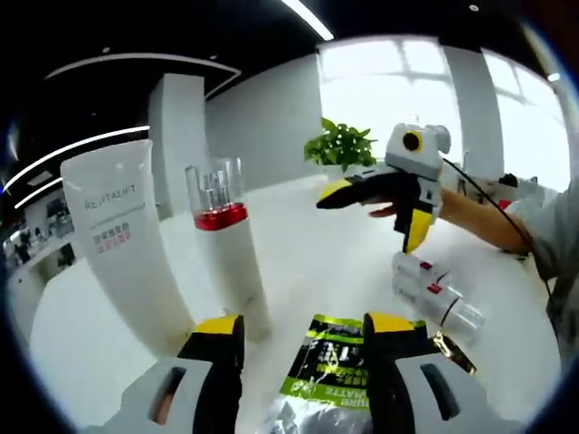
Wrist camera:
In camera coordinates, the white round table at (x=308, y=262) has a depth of 0.31m.
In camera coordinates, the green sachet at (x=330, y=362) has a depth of 0.14m.
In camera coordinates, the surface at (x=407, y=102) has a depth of 1.68m.
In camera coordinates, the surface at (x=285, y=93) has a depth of 2.33m.
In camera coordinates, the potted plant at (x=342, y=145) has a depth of 0.83m.
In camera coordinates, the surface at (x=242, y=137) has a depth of 2.95m.
